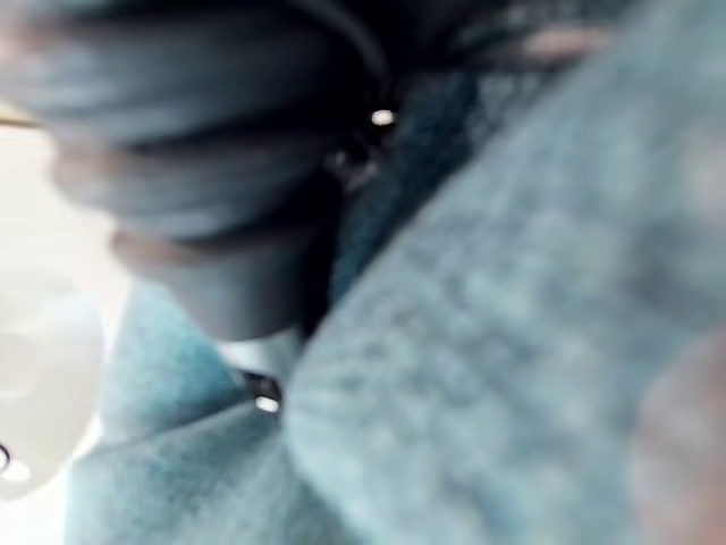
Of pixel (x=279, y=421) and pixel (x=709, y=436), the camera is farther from pixel (x=279, y=421).
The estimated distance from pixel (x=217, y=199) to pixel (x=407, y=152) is 4.5 centimetres.
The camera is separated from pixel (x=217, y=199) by 7.1 centimetres.
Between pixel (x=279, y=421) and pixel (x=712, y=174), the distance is 11.4 centimetres.
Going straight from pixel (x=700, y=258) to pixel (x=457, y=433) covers 6.5 centimetres.
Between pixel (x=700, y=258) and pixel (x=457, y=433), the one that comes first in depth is pixel (x=700, y=258).
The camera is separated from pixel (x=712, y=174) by 6.4 centimetres.
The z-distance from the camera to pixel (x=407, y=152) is 8.1 centimetres.
